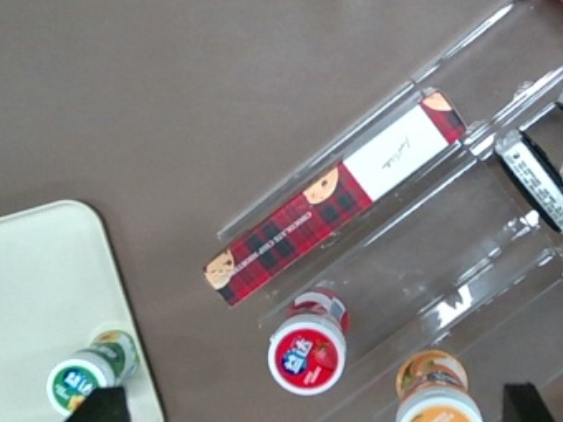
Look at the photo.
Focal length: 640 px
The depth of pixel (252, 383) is 65.3 centimetres.
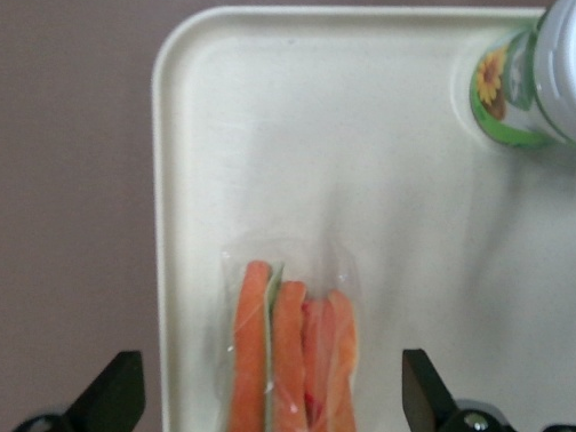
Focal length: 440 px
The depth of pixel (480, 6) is 18.6 centimetres.
